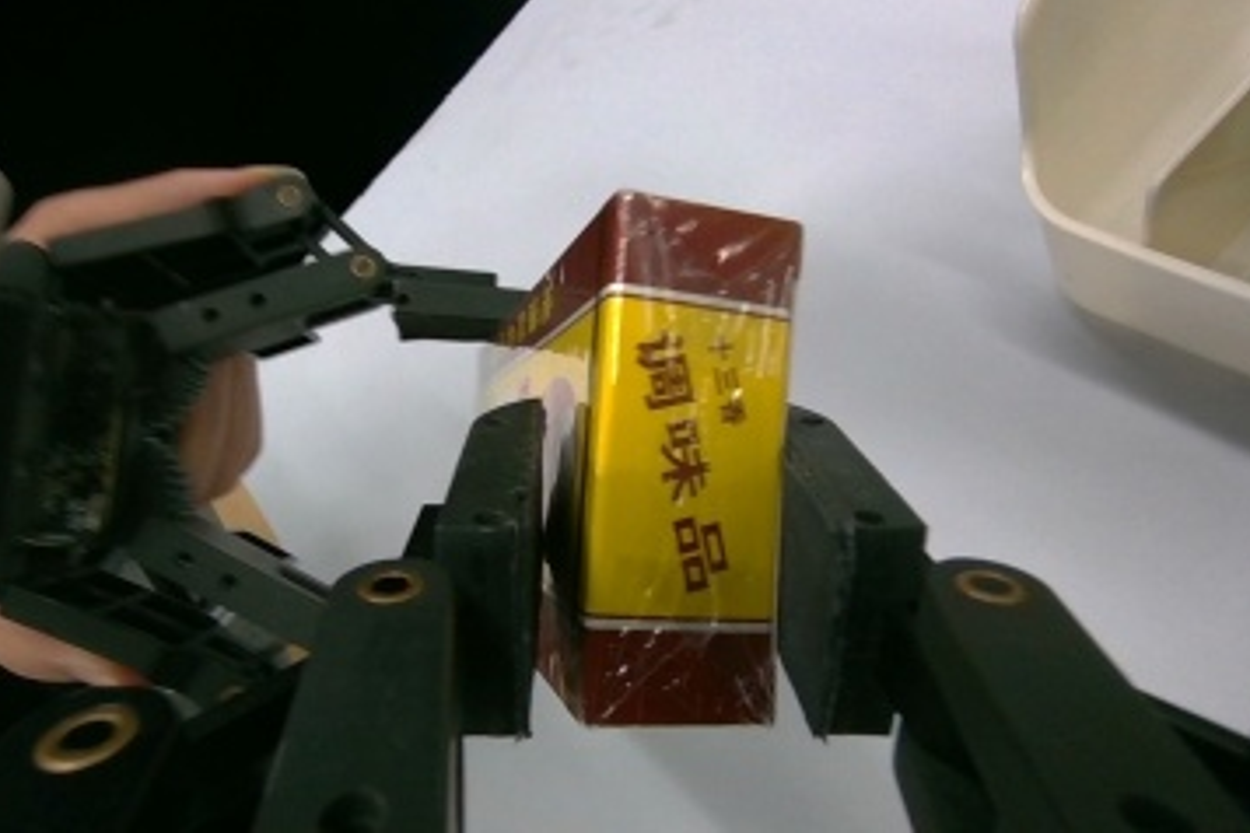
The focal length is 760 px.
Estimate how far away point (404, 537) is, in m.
0.32
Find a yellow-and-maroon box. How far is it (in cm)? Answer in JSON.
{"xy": [642, 341], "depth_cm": 8.4}
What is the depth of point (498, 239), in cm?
37.1
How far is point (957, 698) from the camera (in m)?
0.06
